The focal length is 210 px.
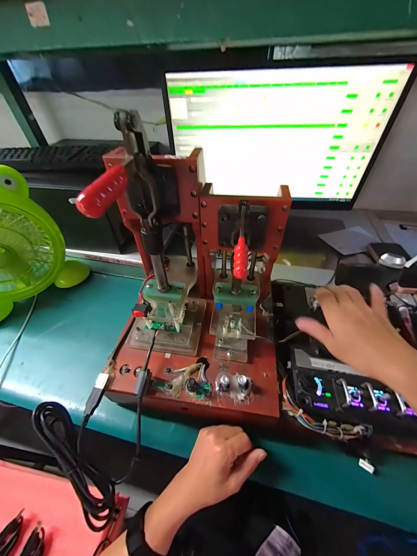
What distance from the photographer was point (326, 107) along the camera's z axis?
0.455 meters

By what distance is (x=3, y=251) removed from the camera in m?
0.421

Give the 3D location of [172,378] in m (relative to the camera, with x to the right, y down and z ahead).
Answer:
(-0.051, 0.143, 0.305)

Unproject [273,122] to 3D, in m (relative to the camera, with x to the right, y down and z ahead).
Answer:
(0.148, -0.356, 0.489)

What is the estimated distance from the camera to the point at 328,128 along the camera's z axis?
48.1cm

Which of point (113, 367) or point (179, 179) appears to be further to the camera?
point (113, 367)

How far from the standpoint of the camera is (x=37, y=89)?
2.267 ft

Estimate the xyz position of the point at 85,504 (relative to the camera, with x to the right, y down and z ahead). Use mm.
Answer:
(-140, 259, 245)

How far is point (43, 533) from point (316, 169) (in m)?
0.935

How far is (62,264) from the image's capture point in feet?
1.735

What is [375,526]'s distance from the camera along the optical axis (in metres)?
0.350

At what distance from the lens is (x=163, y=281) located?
308 millimetres

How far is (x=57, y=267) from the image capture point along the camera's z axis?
521 millimetres

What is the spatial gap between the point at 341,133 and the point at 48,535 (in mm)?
985

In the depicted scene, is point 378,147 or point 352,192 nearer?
point 378,147

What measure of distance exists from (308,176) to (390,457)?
0.575m

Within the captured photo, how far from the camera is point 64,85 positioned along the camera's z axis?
0.679 m

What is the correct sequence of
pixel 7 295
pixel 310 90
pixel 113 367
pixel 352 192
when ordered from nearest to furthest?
pixel 113 367
pixel 310 90
pixel 7 295
pixel 352 192

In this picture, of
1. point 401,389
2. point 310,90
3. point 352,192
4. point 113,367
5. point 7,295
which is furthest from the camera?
point 352,192

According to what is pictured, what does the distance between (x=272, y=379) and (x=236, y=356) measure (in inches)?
2.27

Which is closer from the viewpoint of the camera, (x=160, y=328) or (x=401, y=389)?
(x=401, y=389)

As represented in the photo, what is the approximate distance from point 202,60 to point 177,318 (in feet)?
2.162

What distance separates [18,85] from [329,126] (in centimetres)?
92.7
